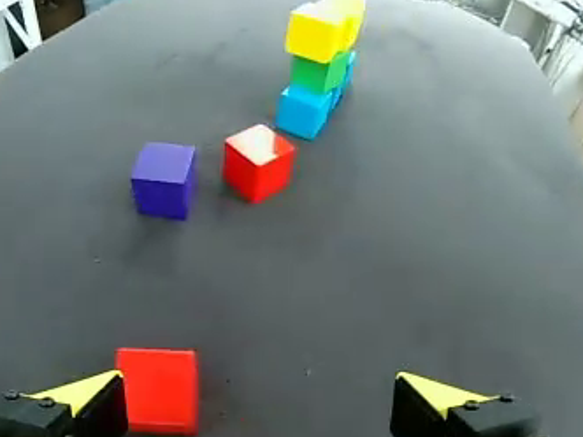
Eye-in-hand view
Suppose the image is a map with north at the bottom. Is the red cube at (259, 155) north of the green cube at (320, 78)?
(A) no
(B) yes
Answer: (B)
With columns numbered from the right edge, is the column shift that would bring the purple cube at (164, 165) to the centre positive or negative?
(A) positive
(B) negative
Answer: (B)
After rotating the image 180 degrees, would the purple cube at (164, 165) be shown higher than the green cube at (320, 78)?
(A) yes
(B) no
Answer: (A)
Could the gripper sweep through the whole left half of the photo and hit the purple cube at (164, 165)?
(A) yes
(B) no
Answer: (A)
